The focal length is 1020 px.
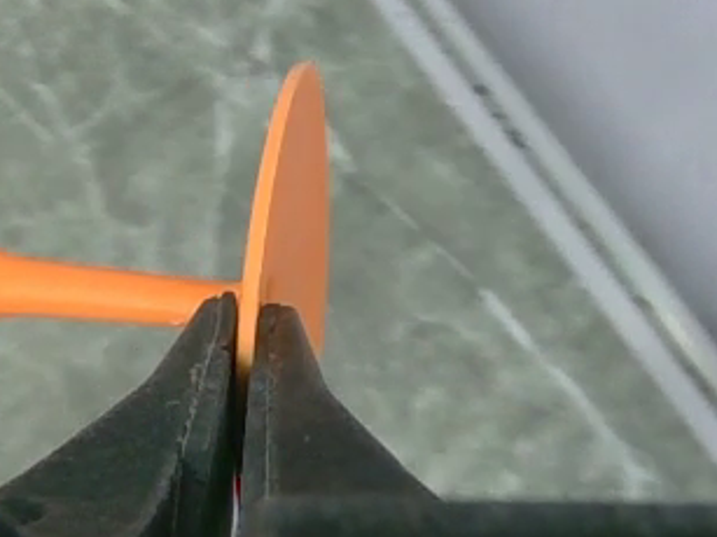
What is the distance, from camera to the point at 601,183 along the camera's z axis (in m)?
0.502

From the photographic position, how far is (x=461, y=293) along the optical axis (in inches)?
17.69

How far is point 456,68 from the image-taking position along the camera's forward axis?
494 mm

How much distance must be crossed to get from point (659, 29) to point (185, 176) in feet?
0.695

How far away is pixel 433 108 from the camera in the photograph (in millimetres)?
478

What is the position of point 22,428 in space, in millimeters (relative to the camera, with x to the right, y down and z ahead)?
(-140, 66, 415)

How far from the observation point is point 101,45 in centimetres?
47.6

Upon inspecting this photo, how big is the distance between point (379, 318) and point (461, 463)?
6.9cm

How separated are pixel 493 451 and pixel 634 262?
0.116 metres

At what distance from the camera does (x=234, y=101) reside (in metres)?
0.471

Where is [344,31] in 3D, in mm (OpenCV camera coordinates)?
(-8, -116, 488)

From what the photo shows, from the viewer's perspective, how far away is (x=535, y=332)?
0.446 m

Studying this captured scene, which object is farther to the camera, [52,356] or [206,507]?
[52,356]

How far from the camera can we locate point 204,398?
0.340ft

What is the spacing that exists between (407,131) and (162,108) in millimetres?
115

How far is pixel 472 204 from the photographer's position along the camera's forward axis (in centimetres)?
46.3

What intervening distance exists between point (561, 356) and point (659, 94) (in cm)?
11.8

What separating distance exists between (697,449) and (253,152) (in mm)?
229

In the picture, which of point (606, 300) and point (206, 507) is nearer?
point (206, 507)

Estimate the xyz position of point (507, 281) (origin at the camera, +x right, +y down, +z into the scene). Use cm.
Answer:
(6.4, 0.5, 45.3)
